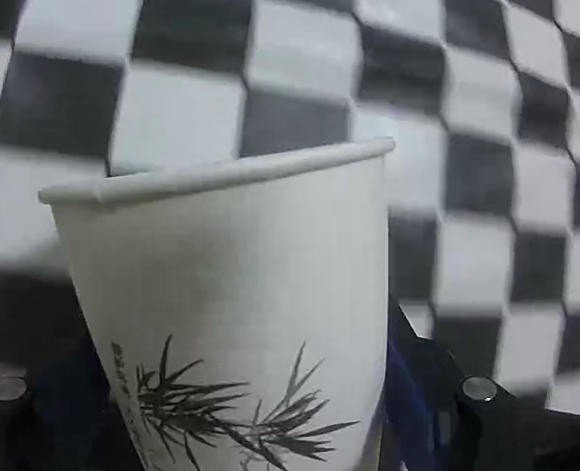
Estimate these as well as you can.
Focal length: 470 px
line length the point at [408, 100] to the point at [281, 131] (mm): 60
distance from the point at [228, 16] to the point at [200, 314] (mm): 139
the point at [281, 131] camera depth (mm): 175
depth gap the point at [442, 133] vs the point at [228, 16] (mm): 28
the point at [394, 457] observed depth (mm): 189
